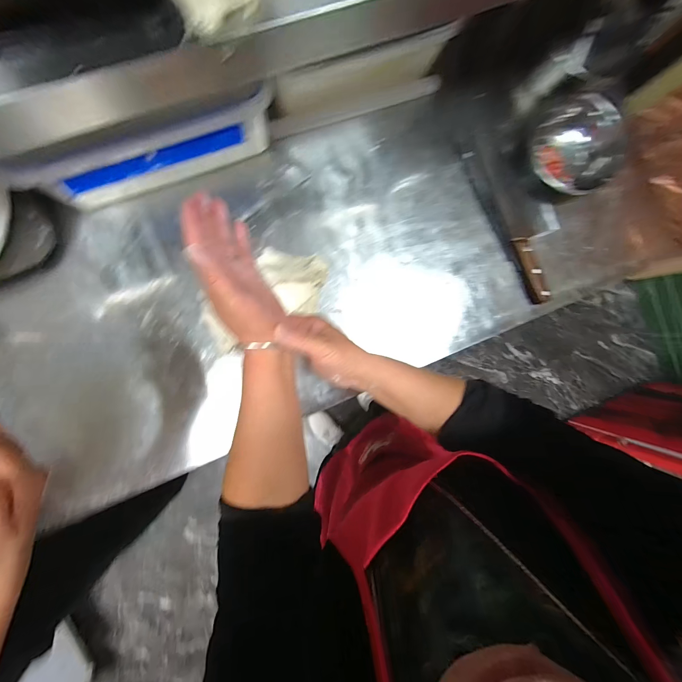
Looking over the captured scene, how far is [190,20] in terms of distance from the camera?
9.81 inches

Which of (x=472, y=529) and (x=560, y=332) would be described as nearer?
(x=472, y=529)

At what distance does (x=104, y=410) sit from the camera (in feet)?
1.667

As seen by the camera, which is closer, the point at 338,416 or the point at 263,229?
the point at 263,229

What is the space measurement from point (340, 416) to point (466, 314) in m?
0.874

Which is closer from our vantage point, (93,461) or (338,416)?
(93,461)

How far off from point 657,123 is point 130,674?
10.086ft

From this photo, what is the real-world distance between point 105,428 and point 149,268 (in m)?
0.279

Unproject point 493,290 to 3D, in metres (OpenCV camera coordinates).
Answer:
(0.296, -0.097, 0.584)

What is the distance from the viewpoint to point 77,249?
49.3 centimetres

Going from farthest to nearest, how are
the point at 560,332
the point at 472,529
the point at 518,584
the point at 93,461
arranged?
the point at 560,332 > the point at 93,461 > the point at 472,529 > the point at 518,584

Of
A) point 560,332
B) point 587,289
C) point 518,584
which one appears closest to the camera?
point 518,584

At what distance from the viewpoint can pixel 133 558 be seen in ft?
3.887

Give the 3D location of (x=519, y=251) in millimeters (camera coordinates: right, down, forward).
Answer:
(333, -167, 562)

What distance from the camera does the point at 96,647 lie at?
1114 mm

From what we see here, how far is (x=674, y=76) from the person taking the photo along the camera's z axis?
1.865 ft

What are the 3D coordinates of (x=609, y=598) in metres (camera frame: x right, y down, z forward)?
(0.145, 0.139, 0.163)

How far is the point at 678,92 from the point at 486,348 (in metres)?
1.210

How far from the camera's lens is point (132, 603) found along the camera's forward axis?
46.49 inches

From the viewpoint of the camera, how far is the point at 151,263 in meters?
0.509

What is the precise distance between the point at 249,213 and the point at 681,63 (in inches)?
32.95

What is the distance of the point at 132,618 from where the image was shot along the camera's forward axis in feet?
3.867

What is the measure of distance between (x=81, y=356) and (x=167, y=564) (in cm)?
117.2
